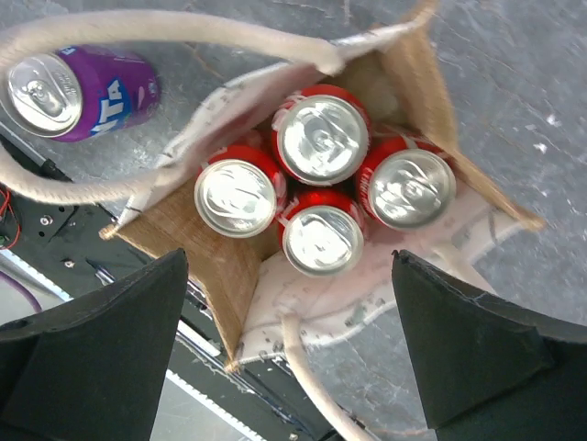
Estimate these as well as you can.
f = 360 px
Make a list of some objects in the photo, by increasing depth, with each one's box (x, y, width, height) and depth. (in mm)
red soda can: [271, 85, 100, 102], 218 mm
purple soda can: [0, 45, 161, 97], 219 mm
red soda can: [356, 135, 100, 95], 227 mm
red soda can: [194, 144, 93, 94], 234 mm
red soda can: [278, 188, 88, 89], 243 mm
paper bag: [105, 1, 438, 367], 294 mm

